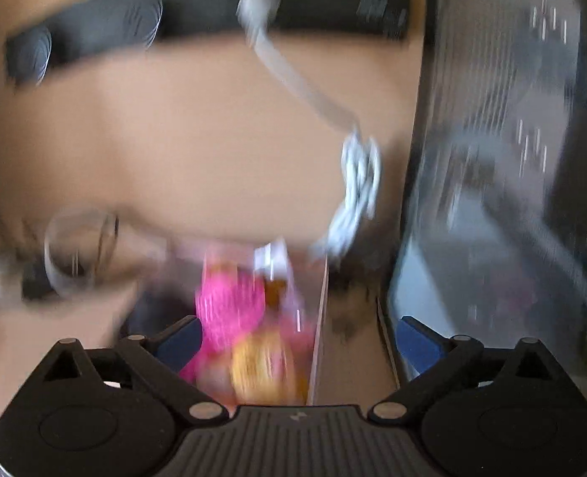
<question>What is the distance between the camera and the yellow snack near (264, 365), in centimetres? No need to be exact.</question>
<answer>About 23 centimetres</answer>
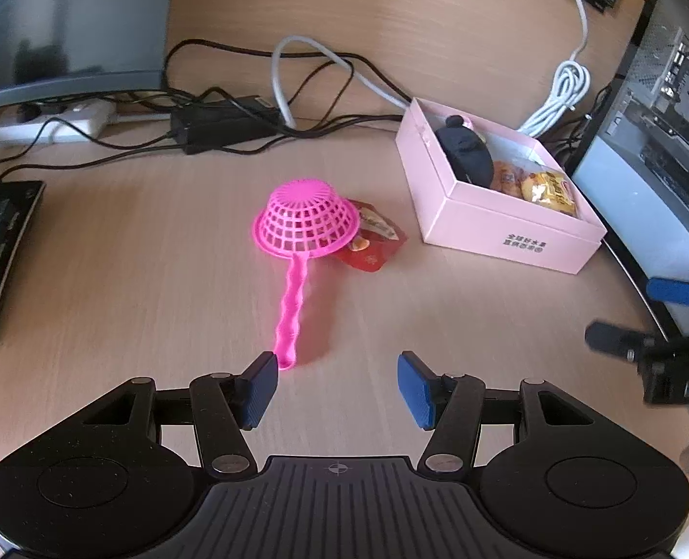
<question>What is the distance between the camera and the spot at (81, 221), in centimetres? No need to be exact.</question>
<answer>About 23 centimetres</answer>
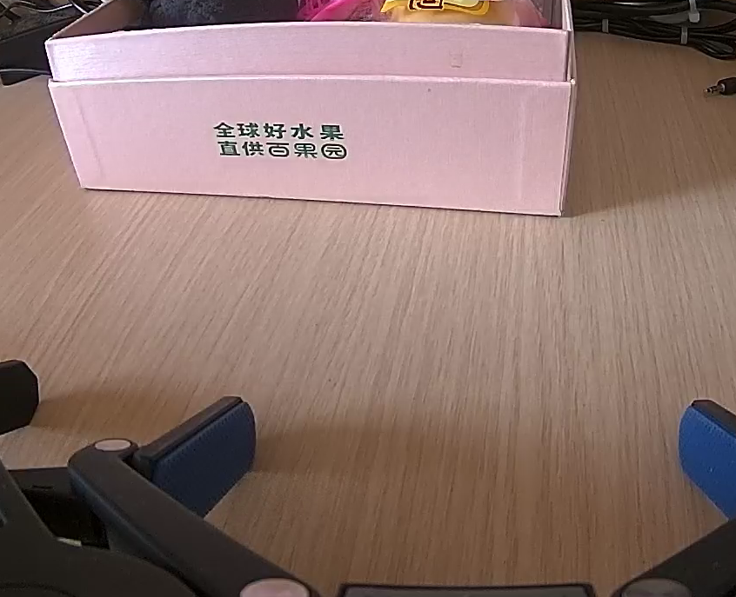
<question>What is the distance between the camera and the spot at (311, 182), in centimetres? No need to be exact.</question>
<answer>About 22 centimetres</answer>
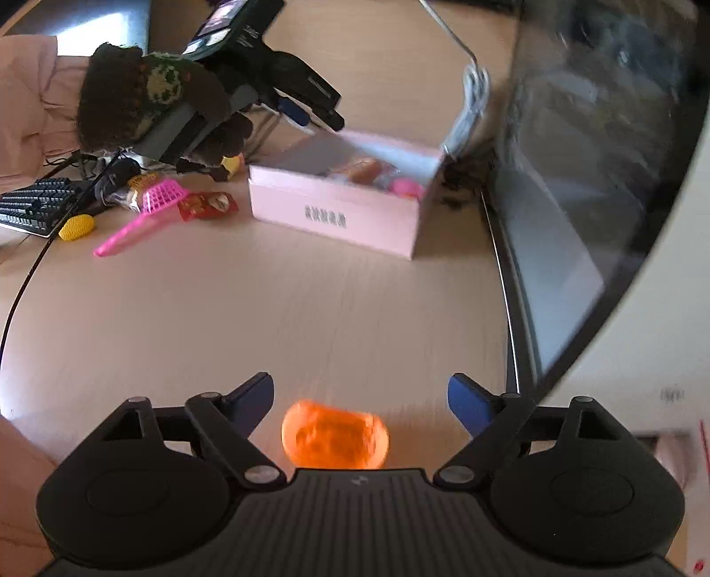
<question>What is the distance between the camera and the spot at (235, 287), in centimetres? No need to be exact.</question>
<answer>About 30 centimetres</answer>
